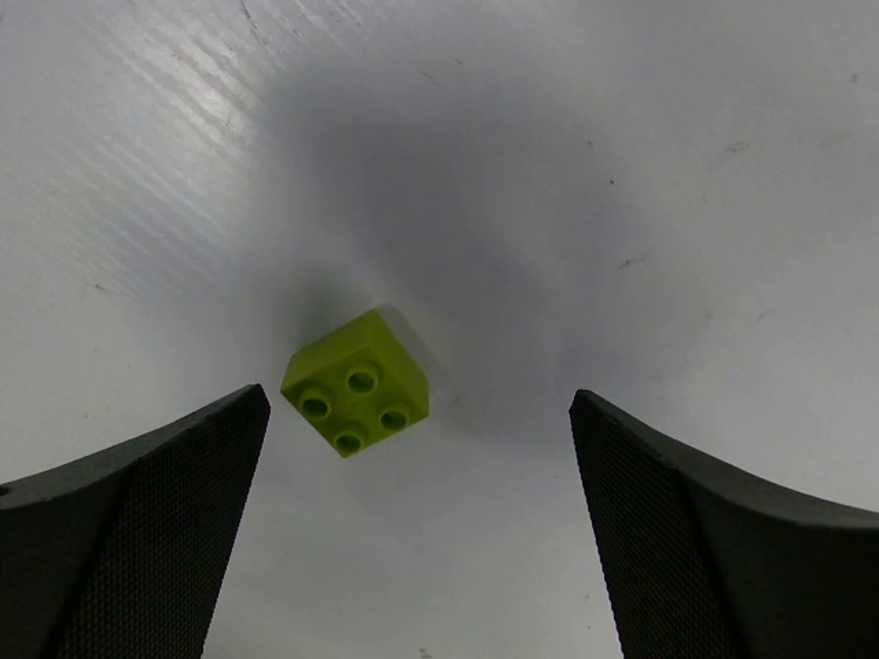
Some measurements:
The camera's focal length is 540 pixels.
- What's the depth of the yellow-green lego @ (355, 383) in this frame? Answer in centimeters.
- 15.0 centimeters.
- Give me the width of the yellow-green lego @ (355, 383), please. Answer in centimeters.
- 3.5 centimeters.
